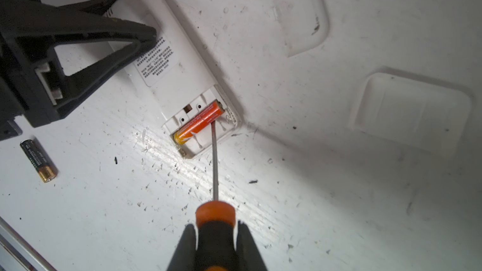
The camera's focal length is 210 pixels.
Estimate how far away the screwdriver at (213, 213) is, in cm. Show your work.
Real size ≈ 1.6 cm
Endpoints: (195, 213), (235, 213)
Apparent size = 235 − 195 = 40 px
Depth = focal length × real size ÷ apparent size = 210 × 1.6 ÷ 40 = 8.4 cm
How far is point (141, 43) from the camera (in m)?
0.14
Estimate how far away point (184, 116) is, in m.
0.15
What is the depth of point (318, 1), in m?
0.14
